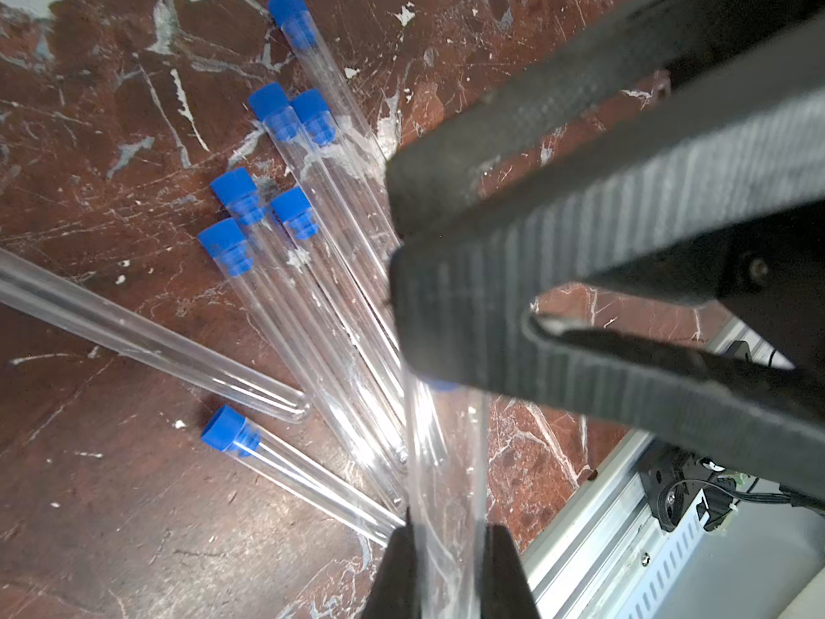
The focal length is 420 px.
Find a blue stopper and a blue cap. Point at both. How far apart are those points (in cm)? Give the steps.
Blue stopper: pixel (221, 239), depth: about 17.0 cm
Blue cap: pixel (229, 428), depth: about 17.2 cm
Difference across the image: about 7.2 cm
Depth difference = 17.2 - 17.0 = 0.2 cm
Total distance = sqrt(difference across the image^2 + depth difference^2) = sqrt(7.2^2 + 0.2^2) = 7.2 cm
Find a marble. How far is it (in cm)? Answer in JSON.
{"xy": [72, 550], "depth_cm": 15.4}
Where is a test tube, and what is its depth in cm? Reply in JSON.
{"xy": [213, 374], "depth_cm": 17.9}
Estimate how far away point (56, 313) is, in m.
0.152
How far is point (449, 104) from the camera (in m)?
0.249
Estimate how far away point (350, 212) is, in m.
0.211
